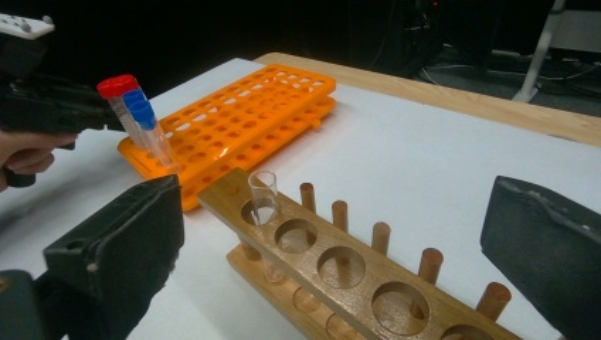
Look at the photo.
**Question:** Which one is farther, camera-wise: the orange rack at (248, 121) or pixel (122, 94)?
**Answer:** The orange rack at (248, 121), I'd say.

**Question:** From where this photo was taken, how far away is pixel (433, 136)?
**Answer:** It's about 35.0 centimeters away.

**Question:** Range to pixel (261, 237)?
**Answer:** Approximately 16.5 centimeters.

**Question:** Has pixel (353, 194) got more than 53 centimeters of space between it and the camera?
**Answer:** no

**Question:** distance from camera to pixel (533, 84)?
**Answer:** It's 141.5 centimeters away.

